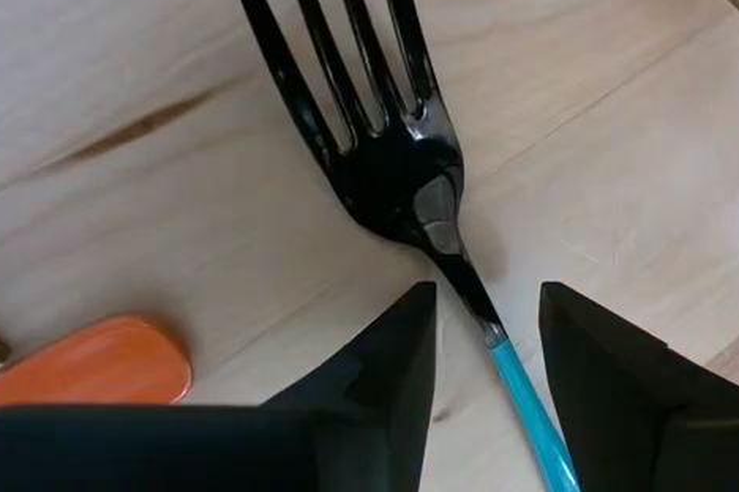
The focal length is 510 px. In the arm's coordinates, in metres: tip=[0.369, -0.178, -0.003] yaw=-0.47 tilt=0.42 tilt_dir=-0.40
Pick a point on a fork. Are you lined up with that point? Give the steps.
Fork: pixel (393, 175)
Where the gripper would land: (484, 300)
Gap right in the picture: about -0.019 m
Gap up in the picture: about 0.029 m
Picture right, in the arm's axes = (cos(yaw), sin(yaw)) = (cos(-0.47), sin(-0.47)) = (0.892, -0.453)
Picture up, in the arm's axes = (-sin(yaw), cos(yaw)) = (0.453, 0.892)
Move = gap right * picture right + gap up * picture up = -0.019 * (0.892, -0.453) + 0.029 * (0.453, 0.892) = (-0.004, 0.034) m
Goal = tip + move = (0.369, -0.178) + (-0.004, 0.034) = (0.365, -0.144) m
Length of the move = sqrt((-0.004)^2 + 0.034^2) = 0.034 m
Lined up (within 0.02 m)? 0.034 >= 0.02, so no
